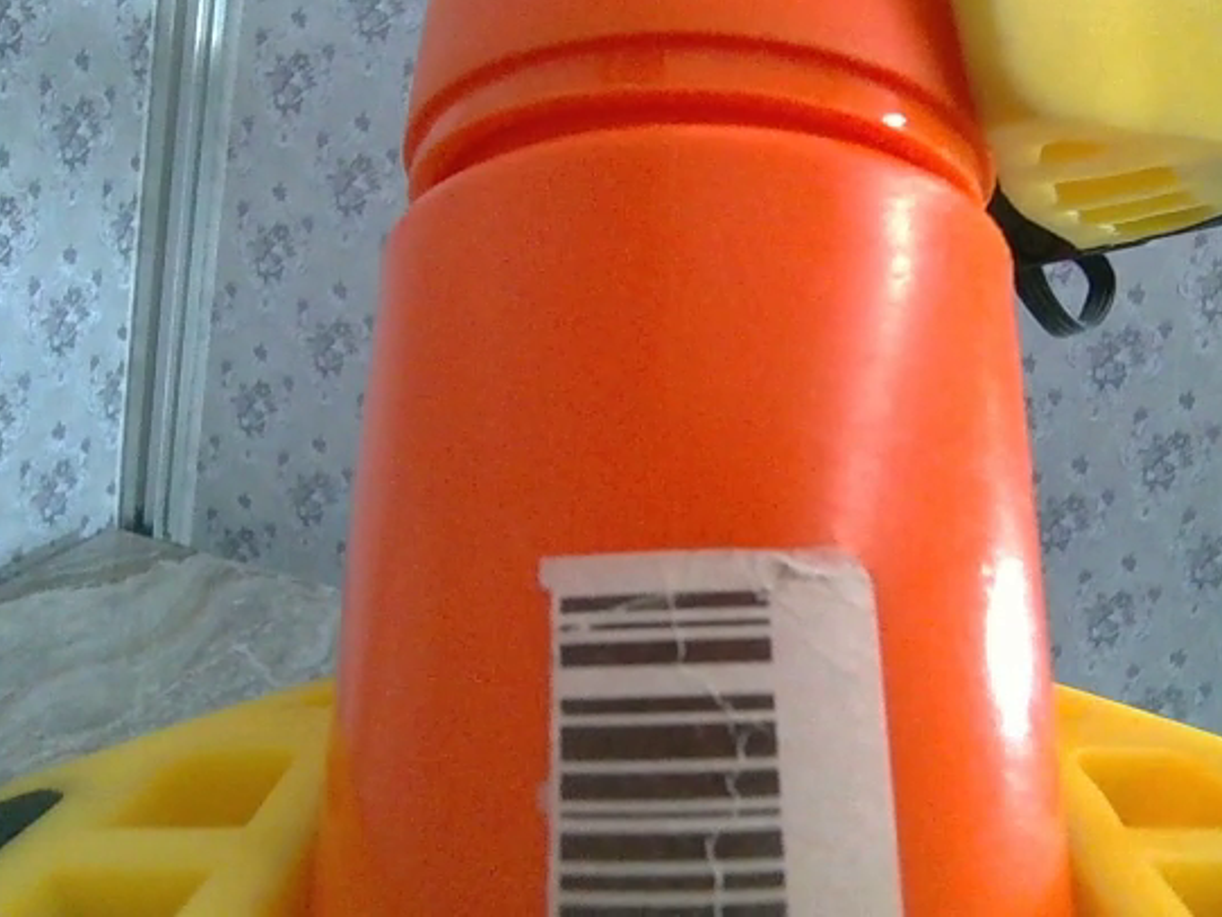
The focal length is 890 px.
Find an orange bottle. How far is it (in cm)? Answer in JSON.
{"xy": [694, 647], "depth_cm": 5.2}
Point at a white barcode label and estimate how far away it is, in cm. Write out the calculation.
Pixel: (719, 723)
Edges: (553, 739), (887, 732)
Size in pixels = √((887 − 553)² + (739 − 732)²) = 334 px
True size ≈ 2.0 cm
Depth = focal length × true size ÷ size in pixels = 890 × 2.0 ÷ 334 = 5.3 cm
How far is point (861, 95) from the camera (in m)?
0.066
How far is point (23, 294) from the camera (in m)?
0.577
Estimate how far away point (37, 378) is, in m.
0.603
